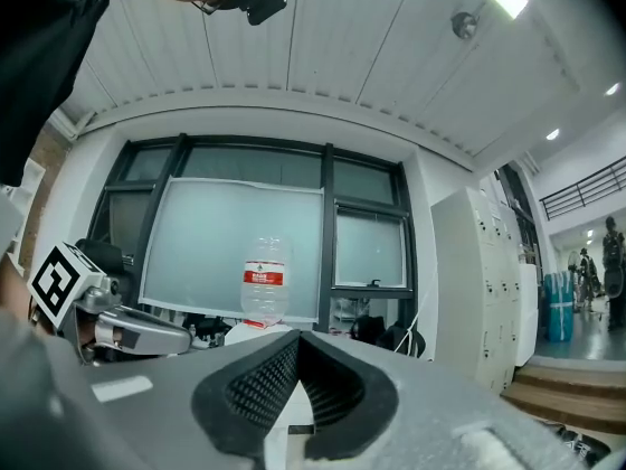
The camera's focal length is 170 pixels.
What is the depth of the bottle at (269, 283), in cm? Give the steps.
True span ≈ 20.2 cm
Endpoints: (243, 283), (287, 283)
Span in pixels = 287 - 243 = 44 px
Depth = focal length × true span / span in pixels = 170 × 20.2 / 44 = 78.0 cm
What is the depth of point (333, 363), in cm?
6.8
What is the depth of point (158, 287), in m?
1.20
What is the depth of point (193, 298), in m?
1.24
